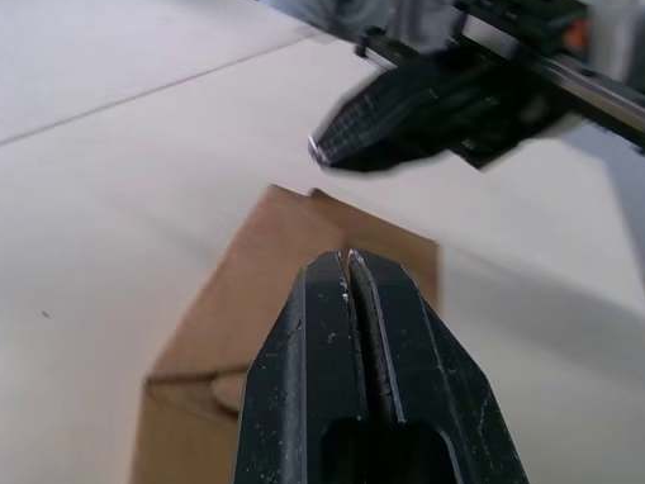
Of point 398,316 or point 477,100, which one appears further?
point 477,100

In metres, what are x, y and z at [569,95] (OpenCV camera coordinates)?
(0.074, -0.044, 0.151)

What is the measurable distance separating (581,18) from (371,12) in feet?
2.157

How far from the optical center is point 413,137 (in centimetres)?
14.5

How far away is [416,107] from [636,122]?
6.2 cm

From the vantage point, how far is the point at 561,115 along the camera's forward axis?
0.161 metres

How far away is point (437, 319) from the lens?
71 mm

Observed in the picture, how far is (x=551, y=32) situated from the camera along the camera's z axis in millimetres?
147

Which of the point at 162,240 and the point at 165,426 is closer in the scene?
the point at 165,426

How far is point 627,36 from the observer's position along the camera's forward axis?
19.1cm

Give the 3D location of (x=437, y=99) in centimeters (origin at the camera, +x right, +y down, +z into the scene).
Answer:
(3.3, -4.1, 14.5)

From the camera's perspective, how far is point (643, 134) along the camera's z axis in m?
0.142

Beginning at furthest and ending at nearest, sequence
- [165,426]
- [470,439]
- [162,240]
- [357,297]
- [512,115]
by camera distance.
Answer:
[162,240] → [512,115] → [165,426] → [357,297] → [470,439]

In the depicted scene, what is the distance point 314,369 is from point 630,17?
7.73 inches

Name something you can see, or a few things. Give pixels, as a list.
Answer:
- small cardboard box (235, 341)
- pale worktop (43, 179)

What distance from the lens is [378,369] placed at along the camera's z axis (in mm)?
65

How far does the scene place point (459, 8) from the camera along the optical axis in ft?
0.533

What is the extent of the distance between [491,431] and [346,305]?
0.025 metres
